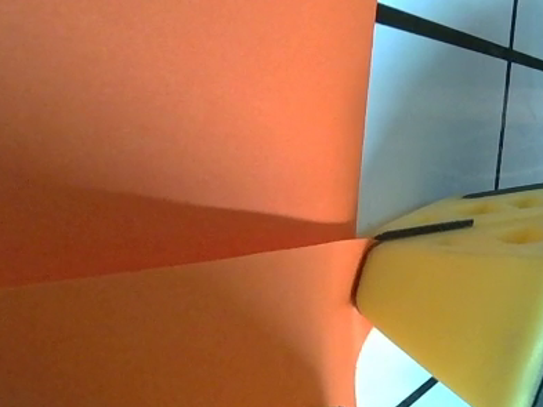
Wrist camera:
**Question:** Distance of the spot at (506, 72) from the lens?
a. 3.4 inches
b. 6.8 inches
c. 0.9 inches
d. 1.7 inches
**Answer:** b

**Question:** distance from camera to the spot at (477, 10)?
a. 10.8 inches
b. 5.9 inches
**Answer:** b

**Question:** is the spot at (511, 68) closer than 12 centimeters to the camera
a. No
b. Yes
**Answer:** a

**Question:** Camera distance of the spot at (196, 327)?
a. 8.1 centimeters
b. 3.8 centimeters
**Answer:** a

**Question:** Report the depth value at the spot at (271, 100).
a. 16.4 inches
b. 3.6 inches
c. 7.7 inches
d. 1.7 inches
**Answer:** b

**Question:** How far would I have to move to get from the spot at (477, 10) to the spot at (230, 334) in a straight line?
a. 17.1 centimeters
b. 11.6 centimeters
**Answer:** b

